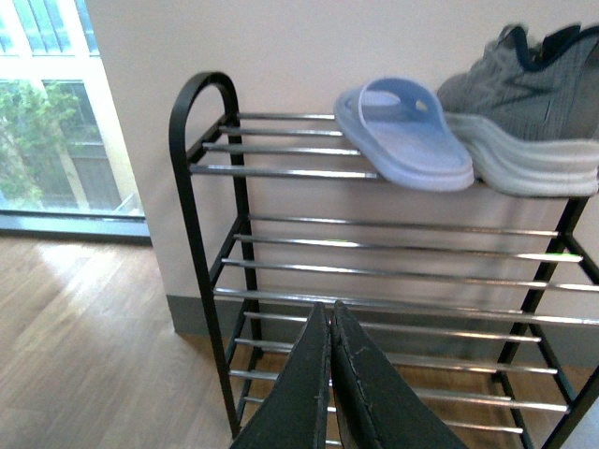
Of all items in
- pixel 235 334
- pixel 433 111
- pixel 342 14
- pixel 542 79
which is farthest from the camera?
pixel 235 334

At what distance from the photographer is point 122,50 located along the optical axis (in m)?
0.53

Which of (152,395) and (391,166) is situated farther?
(152,395)

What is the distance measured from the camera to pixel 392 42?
481mm

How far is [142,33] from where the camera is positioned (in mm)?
512

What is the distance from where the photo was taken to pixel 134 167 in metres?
0.62

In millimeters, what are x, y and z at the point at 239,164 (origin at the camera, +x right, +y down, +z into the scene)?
(-90, -96, 551)

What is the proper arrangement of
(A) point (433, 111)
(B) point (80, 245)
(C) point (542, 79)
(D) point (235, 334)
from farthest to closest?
(B) point (80, 245), (D) point (235, 334), (A) point (433, 111), (C) point (542, 79)

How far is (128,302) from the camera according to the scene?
967 millimetres

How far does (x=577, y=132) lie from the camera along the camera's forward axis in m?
0.28

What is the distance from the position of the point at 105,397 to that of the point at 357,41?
2.571 ft

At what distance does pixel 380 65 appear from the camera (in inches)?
19.58

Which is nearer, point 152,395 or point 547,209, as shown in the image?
point 547,209

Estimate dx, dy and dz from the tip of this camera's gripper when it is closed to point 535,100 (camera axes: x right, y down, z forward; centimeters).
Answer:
(17.7, -12.3, 18.9)

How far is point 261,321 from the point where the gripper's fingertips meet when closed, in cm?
63.4

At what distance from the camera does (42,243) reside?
1182 millimetres

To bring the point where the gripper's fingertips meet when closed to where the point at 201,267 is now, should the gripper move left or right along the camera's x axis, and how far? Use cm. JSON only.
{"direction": "left", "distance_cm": 12.1}

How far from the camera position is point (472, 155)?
33.1 centimetres

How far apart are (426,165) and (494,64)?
0.12 metres

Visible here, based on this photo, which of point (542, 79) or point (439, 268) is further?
point (439, 268)

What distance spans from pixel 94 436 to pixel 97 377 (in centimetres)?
13.0

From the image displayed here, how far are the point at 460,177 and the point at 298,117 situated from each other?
276 millimetres

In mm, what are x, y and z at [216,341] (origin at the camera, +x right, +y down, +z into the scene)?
(-108, 147, 484)

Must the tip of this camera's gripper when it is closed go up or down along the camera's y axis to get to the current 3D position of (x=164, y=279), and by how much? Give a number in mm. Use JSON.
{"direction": "down", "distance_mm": 79}

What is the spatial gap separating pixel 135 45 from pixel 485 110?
46.6 cm

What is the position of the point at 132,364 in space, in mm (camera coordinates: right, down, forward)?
(-362, 293, 800)

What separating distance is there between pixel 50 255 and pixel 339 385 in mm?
1298
